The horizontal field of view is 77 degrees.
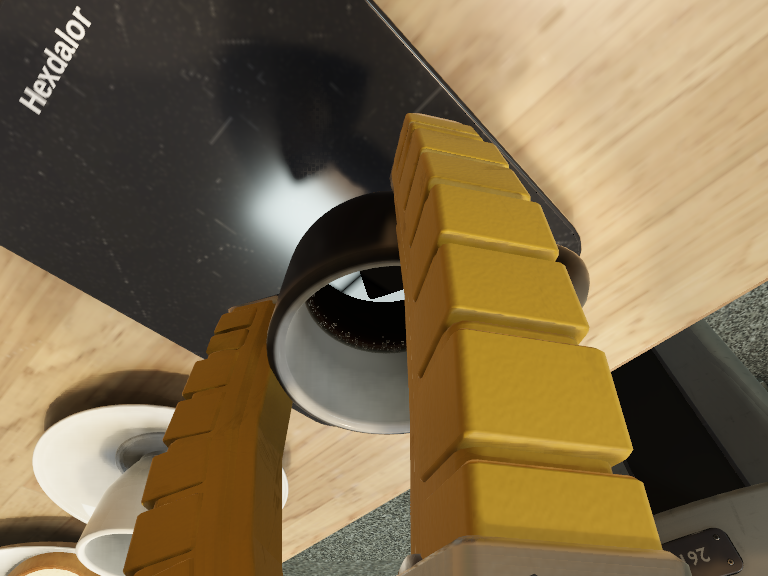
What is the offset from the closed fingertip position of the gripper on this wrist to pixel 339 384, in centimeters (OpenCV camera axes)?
(-1.5, 2.7, -0.2)

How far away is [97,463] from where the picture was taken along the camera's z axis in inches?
11.80

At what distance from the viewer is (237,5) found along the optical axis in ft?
0.495

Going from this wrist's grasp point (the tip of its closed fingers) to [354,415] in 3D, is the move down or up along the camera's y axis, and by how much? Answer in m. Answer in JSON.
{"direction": "down", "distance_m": 0.035}

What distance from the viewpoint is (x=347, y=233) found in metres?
0.110

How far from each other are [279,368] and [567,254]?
8.0cm

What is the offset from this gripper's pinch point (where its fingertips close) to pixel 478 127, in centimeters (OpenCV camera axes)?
(3.2, -5.9, 3.5)

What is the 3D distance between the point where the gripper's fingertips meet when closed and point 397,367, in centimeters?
2.6

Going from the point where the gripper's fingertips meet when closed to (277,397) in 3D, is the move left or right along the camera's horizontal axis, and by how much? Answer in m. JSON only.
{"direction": "left", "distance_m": 0.028}

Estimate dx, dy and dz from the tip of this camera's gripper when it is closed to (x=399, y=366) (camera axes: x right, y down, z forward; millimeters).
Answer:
(3, 24, 10)

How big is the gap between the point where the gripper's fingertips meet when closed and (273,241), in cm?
7.9

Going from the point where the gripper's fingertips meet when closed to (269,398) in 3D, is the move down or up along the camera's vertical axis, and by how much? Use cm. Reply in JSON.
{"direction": "down", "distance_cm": 2.5}

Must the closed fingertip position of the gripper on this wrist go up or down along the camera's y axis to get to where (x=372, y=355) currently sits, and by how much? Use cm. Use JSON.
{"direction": "down", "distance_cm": 2.1}

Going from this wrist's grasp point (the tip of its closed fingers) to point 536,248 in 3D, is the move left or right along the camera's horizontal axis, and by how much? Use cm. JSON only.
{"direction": "right", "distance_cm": 1.8}

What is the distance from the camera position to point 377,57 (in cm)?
16.1

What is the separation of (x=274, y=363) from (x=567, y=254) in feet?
0.264

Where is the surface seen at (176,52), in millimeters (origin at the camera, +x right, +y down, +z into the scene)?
(-68, -77, 158)

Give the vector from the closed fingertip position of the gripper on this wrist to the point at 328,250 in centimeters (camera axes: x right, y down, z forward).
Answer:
(-1.4, -0.9, -3.4)

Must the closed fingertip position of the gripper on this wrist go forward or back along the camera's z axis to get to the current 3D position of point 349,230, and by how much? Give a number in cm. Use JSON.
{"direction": "back", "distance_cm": 3.0}

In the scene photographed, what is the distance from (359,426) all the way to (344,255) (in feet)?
0.179
